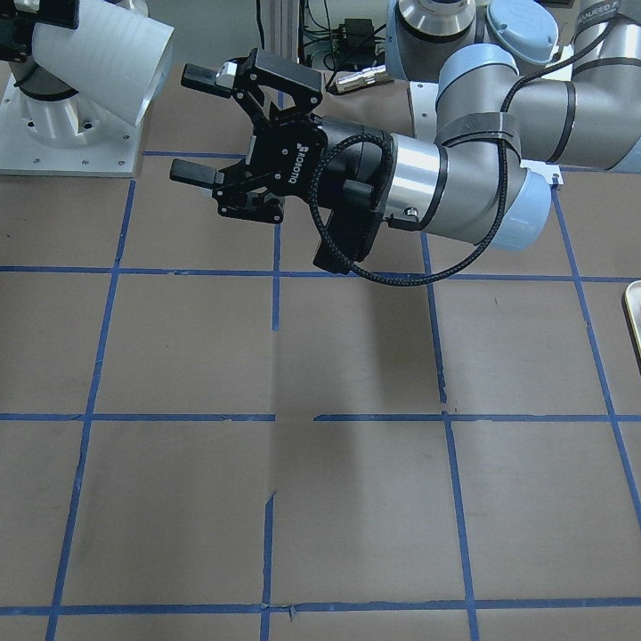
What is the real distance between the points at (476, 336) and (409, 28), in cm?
46.9
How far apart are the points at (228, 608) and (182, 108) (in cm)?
85.9
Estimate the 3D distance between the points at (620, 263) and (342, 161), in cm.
69.4
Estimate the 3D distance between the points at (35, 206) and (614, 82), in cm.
86.3
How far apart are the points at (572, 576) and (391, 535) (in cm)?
22.8
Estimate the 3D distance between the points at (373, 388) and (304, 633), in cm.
32.5
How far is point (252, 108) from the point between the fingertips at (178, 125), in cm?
6.9
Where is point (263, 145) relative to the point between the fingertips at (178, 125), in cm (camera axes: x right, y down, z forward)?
6.9, 1.6, 0.1
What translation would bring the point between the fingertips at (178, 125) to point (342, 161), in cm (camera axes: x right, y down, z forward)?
13.3, 3.2, -0.8
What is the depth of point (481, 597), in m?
0.749
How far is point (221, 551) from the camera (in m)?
0.766
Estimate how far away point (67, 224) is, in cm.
99.7
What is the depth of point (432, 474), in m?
0.823
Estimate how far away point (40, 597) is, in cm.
72.7
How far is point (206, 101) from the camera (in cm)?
115.2
